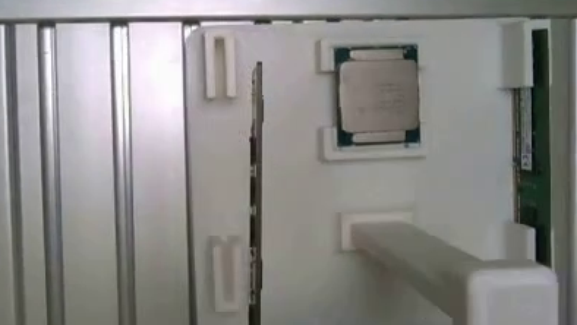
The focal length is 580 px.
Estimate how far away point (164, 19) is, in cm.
32.0
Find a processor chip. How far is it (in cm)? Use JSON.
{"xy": [380, 87], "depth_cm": 30.4}
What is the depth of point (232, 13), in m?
0.319
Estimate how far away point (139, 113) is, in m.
0.319
